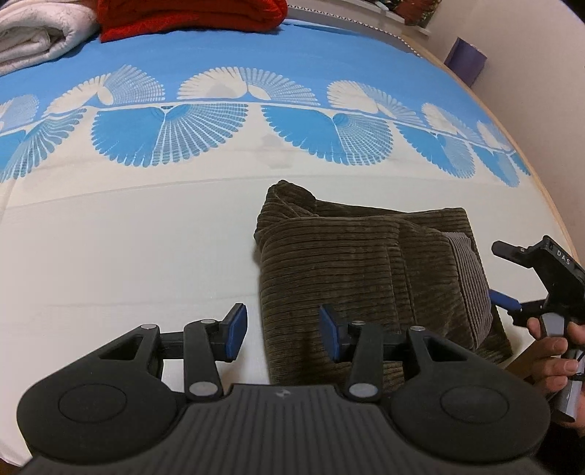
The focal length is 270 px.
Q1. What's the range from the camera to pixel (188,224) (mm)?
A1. approx. 301 millimeters

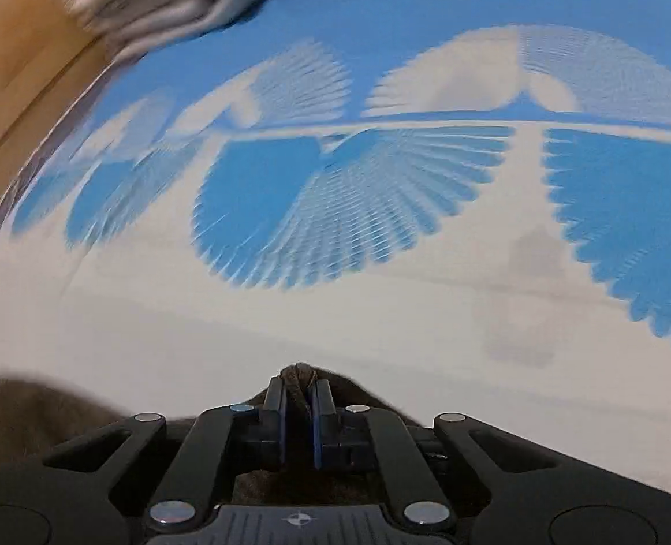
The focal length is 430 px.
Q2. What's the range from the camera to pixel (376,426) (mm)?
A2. approx. 91 millimeters

